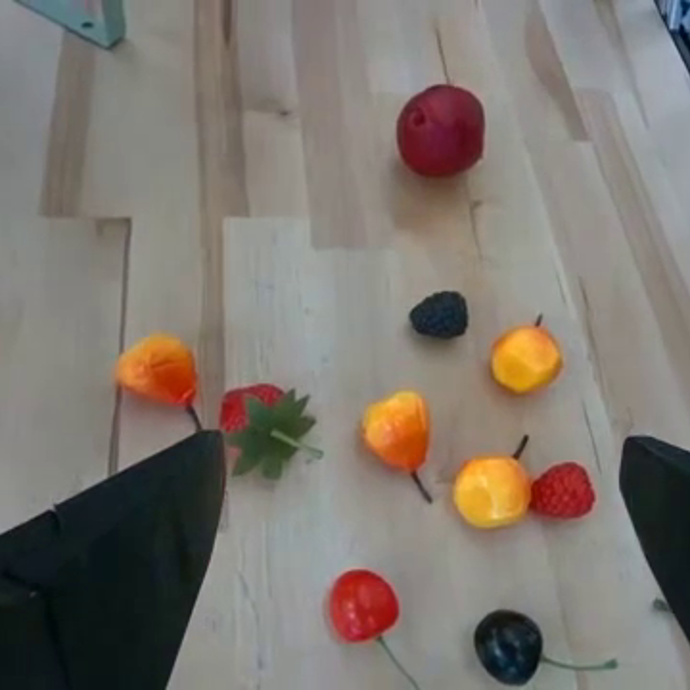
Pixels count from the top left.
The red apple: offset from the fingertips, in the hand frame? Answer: 1.0 inches right; 2.4 inches up; 9.2 inches forward
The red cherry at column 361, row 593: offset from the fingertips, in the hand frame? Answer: 0.5 inches left; 4.1 inches down; 3.3 inches forward
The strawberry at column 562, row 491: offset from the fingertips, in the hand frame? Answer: 2.7 inches right; 3.4 inches down; 4.9 inches forward
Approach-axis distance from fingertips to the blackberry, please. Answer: 7.0 inches
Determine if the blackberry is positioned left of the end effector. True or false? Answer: false
